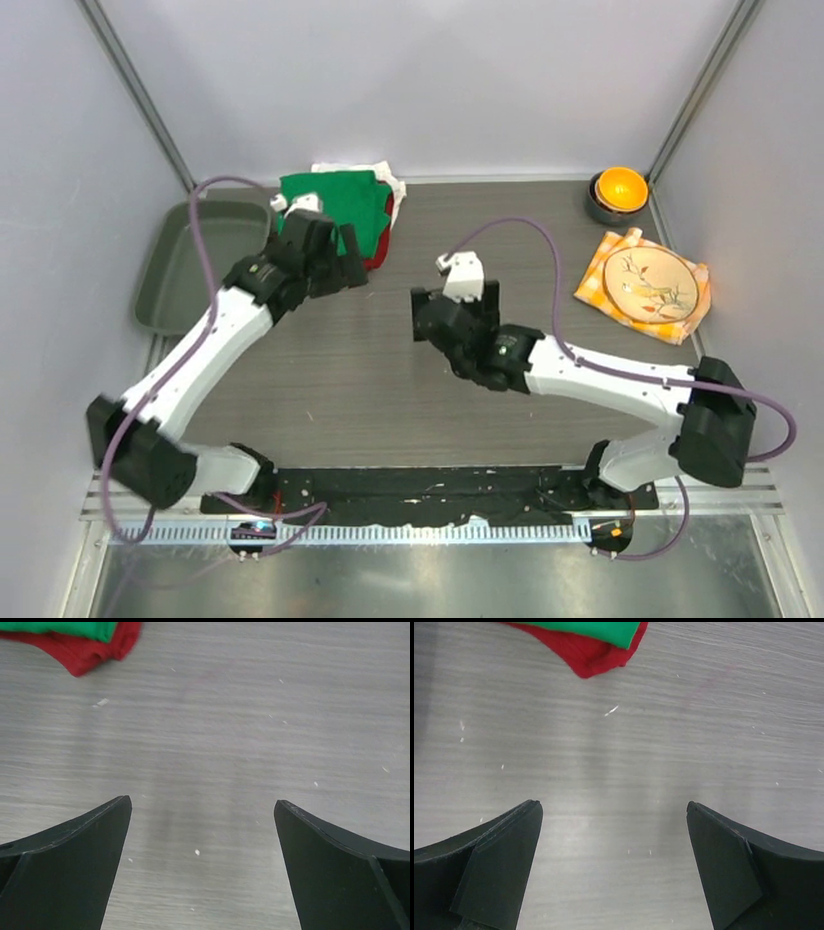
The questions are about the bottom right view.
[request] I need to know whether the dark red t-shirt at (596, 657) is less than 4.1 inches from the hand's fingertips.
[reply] no
